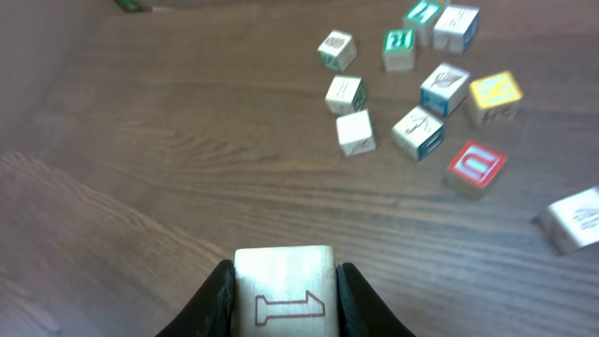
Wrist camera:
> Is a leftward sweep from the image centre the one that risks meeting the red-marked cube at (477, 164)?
no
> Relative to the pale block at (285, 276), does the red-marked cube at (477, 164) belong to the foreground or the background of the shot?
the background
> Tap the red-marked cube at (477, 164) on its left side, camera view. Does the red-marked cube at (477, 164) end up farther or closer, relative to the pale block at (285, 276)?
farther
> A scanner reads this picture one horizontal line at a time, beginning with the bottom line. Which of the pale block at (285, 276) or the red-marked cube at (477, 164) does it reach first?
the pale block
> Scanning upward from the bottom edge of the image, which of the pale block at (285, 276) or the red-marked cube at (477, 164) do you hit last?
the red-marked cube
